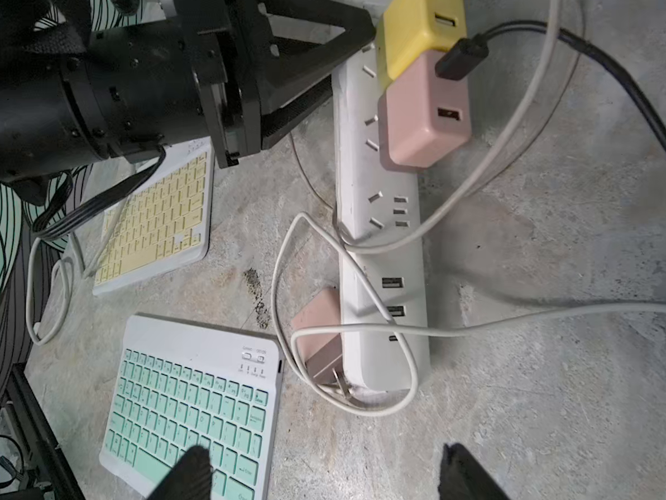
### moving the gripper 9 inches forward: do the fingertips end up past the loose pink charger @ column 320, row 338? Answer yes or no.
yes

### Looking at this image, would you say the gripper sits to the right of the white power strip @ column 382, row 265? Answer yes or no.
no

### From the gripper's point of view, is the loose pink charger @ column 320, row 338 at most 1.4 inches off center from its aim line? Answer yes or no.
no

